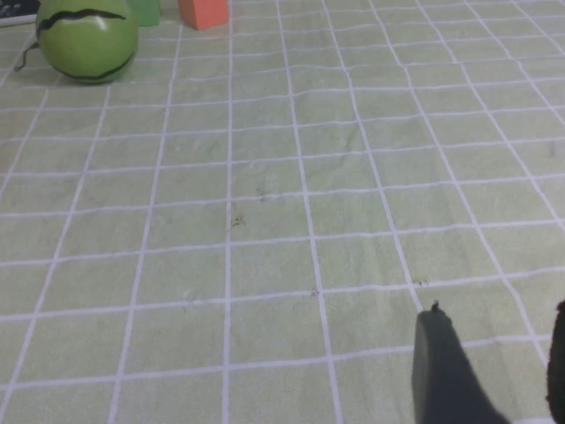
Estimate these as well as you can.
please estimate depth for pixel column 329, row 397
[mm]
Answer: Around 235 mm.
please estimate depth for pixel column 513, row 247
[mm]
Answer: Around 299 mm.
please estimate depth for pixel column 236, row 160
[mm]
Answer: Around 371 mm.
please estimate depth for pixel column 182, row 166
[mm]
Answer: Around 367 mm.
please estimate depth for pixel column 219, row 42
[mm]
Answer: Around 511 mm.
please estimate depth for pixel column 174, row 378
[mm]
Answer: Around 246 mm.
